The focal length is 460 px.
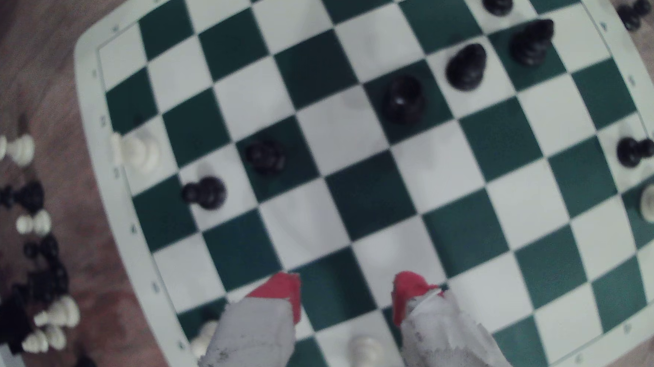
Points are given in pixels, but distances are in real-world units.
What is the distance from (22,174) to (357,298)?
0.263 meters

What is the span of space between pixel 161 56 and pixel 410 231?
0.585ft

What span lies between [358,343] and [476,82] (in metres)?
0.146

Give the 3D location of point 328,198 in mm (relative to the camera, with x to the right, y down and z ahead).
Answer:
(1, 7, 232)

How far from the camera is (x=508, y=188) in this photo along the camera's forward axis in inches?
8.58

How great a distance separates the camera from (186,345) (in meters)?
0.240

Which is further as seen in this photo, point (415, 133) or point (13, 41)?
point (13, 41)

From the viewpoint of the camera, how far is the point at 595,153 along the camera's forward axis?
21.0 centimetres

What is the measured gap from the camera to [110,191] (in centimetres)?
25.3

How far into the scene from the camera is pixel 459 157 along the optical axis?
223mm

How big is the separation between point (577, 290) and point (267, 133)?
18.9 centimetres

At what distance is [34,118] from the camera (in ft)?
0.881

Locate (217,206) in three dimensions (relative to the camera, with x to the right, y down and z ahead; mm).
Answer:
(-58, 12, 237)

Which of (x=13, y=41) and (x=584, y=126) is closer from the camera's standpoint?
(x=584, y=126)

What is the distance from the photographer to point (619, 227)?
0.206 metres

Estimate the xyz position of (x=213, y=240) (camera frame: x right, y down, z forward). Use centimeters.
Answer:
(-6.1, 3.1, 24.0)

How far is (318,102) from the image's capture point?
0.235m

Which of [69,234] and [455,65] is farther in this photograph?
[69,234]

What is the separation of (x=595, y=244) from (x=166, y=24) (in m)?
0.284

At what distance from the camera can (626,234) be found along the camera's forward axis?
204 mm

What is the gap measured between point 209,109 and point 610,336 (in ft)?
0.871
